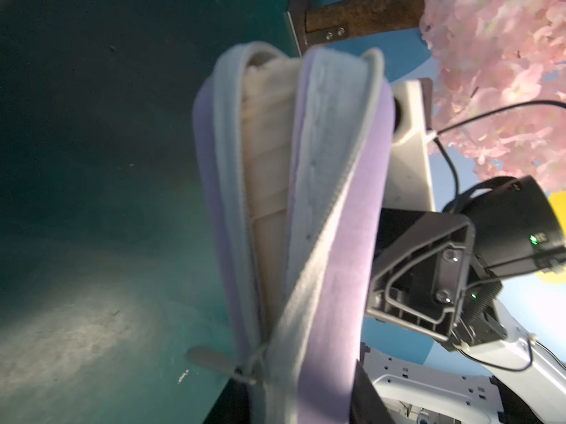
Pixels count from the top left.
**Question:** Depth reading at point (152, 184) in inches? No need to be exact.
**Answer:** 7

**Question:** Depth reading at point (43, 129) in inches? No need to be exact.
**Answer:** 5

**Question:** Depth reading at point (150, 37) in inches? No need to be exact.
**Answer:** 7

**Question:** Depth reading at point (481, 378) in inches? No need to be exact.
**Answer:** 14

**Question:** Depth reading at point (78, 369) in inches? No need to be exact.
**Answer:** 6

